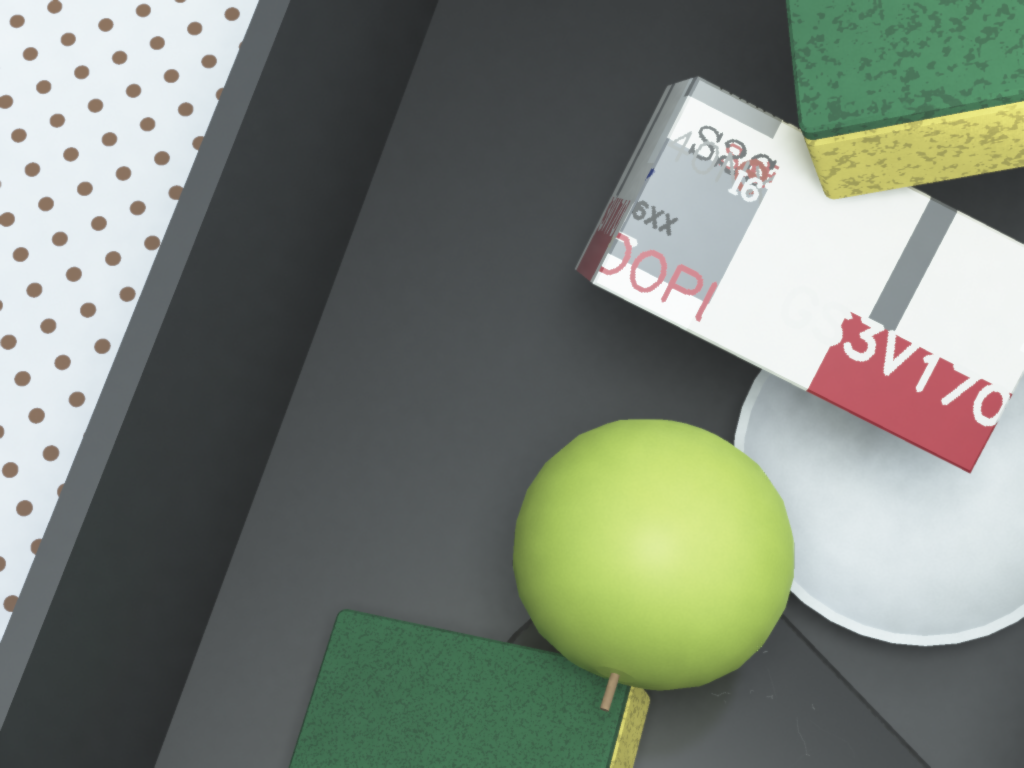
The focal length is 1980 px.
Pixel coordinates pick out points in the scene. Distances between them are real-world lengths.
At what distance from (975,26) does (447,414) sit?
0.223 metres

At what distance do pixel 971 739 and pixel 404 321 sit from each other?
0.738 ft

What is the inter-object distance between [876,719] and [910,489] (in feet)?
0.249

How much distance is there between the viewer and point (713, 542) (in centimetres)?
51.3

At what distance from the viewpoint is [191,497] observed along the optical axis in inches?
21.92

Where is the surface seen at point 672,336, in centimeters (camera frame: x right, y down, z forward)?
(5.3, -1.6, 65.4)

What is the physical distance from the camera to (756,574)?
52.0 cm

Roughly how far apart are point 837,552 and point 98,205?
273 millimetres

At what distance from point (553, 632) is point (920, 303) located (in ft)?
0.447

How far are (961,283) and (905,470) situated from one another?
103 mm

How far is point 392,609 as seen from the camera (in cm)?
62.6

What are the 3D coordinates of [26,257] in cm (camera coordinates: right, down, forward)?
(-16.4, -4.3, 66.8)

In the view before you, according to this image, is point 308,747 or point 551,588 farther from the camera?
point 308,747

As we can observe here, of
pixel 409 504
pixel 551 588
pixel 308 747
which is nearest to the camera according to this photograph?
pixel 551 588

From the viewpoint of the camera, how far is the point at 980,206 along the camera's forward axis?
0.668 m

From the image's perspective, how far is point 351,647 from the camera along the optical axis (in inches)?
23.26

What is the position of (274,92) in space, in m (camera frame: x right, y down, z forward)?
(-0.062, -0.076, 0.517)

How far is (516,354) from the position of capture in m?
0.652

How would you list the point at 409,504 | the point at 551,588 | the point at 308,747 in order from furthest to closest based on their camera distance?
the point at 409,504 > the point at 308,747 > the point at 551,588

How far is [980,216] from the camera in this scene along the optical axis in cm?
66.7

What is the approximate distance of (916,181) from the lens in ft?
1.746

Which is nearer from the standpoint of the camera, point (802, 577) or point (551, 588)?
point (551, 588)

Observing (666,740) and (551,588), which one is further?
(666,740)
